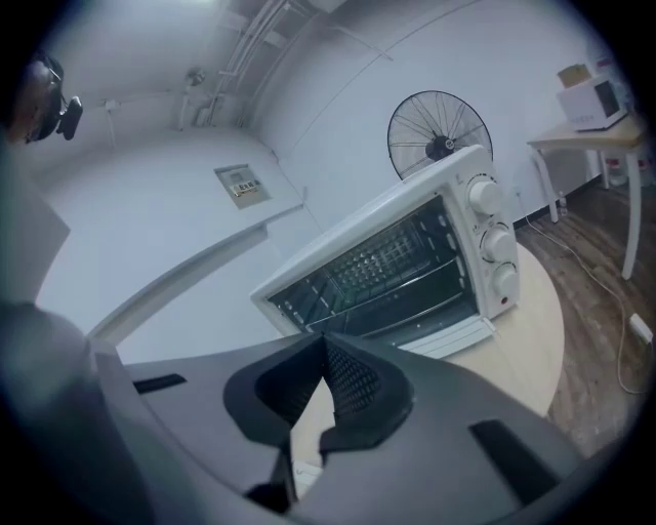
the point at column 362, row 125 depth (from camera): 121.6 cm.
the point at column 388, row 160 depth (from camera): 128.0 cm.
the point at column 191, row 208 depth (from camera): 103.5 cm.
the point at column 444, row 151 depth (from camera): 76.0 cm.
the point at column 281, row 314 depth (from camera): 28.9 cm.
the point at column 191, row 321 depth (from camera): 91.4 cm.
